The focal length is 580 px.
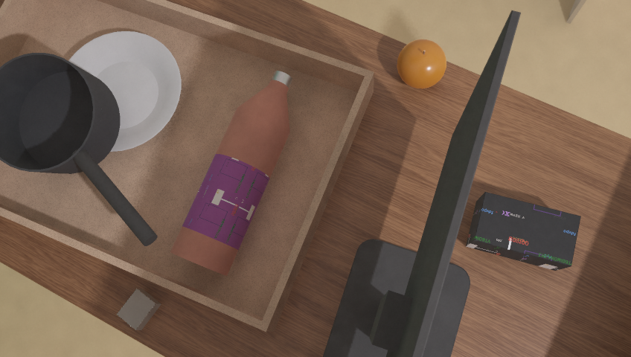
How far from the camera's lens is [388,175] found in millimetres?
887

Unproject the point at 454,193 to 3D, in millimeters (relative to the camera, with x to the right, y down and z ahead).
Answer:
(117, 13, 489)

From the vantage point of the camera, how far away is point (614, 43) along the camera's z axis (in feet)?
6.23

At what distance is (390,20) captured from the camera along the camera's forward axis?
1.98m

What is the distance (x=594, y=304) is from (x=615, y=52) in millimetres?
1358

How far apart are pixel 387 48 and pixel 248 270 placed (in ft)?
1.37

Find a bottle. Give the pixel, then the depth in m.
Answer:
(236, 179), 0.812 m

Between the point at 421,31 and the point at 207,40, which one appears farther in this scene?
the point at 421,31

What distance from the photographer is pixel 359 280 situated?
842 millimetres

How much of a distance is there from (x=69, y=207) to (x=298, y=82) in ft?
1.36

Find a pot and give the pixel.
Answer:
(61, 126)

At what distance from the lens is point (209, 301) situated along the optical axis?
788 mm

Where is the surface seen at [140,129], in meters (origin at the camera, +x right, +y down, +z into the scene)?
(-0.281, -0.079, 0.926)

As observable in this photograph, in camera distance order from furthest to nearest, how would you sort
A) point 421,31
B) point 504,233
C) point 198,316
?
point 421,31
point 198,316
point 504,233

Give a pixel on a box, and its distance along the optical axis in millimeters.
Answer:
[524, 231], 783 millimeters

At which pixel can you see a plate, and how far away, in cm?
[134, 82], 95.2 cm

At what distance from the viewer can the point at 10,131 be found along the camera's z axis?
2.907ft

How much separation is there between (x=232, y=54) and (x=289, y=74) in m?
0.10

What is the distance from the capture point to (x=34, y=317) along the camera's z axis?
72.27 inches

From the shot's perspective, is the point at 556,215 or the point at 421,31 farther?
the point at 421,31

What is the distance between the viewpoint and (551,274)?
0.83 metres
